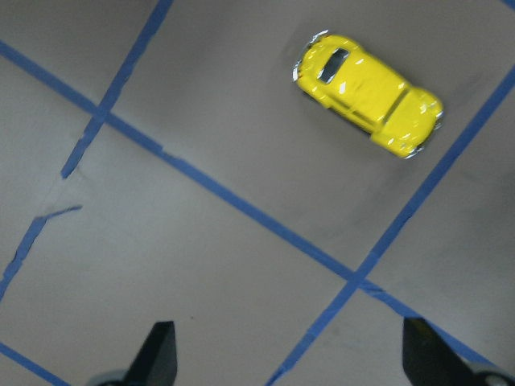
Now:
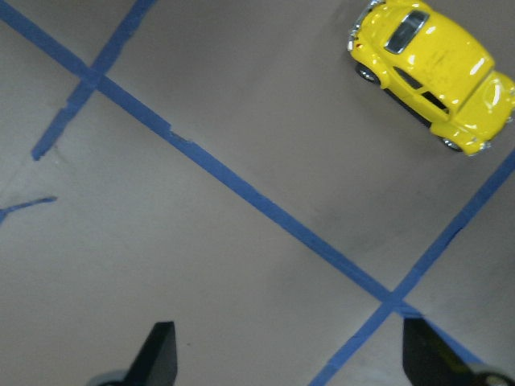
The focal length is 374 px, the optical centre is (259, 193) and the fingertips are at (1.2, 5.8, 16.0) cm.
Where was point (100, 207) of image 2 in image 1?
[114, 212]
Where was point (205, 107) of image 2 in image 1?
[188, 130]
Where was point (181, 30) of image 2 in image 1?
[164, 72]
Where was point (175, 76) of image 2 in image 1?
[163, 108]
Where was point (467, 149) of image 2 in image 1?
[400, 154]
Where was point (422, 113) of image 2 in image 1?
[361, 126]
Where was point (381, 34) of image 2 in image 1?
[316, 67]
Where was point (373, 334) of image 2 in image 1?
[343, 307]
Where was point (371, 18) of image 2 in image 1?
[309, 54]
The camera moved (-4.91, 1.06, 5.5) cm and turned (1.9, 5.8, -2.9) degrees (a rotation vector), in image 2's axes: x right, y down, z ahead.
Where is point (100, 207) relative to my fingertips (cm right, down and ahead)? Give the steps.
In image 1: (114, 212)
Lens distortion: small
Without the rotation = (114, 212) rotated by (-1.9, -5.8, 2.9) degrees = (67, 217)
Shift in x = 67 - 100 = -33 px
Pixels from centre = 67 - 259 = -192 px
Depth = (focal length * move right - pixels from centre * move ahead) / shift = (374 * (-4.91) - (-192) * 5.5) / (-33) = (-1836.34 - (-1056)) / (-33) = -780.34 / (-33) = 23.6 cm
Right of the camera = (x - centre x) * depth / focal length = (100 - 259) * 23.6 / 374 = -10.0 cm
Down from the camera = (y - centre y) * depth / focal length = (207 - 193) * 23.6 / 374 = 0.9 cm
Offset = (right, down, depth) - fingertips = (-10.0, 0.9, 23.6) - (1.2, 5.8, 16.0) = (-11.2, -4.9, 7.6) cm
Between the fingers? no
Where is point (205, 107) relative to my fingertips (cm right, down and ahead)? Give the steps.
In image 1: (188, 130)
Lens distortion: small
Without the rotation = (188, 130) rotated by (-1.9, -5.8, 2.9) degrees = (151, 137)
Shift in x = 151 - 205 = -54 px
Pixels from centre = 151 - 259 = -108 px
Depth = (focal length * move right - pixels from centre * move ahead) / shift = (374 * (-4.91) - (-108) * 5.5) / (-54) = (-1836.34 - (-594)) / (-54) = -1242.34 / (-54) = 23.0 cm
Right of the camera = (x - centre x) * depth / focal length = (205 - 259) * 23.0 / 374 = -3.3 cm
Down from the camera = (y - centre y) * depth / focal length = (107 - 193) * 23.0 / 374 = -5.3 cm
Offset = (right, down, depth) - fingertips = (-3.3, -5.3, 23.0) - (1.2, 5.8, 16.0) = (-4.5, -11.1, 7.0) cm
Between the fingers? no
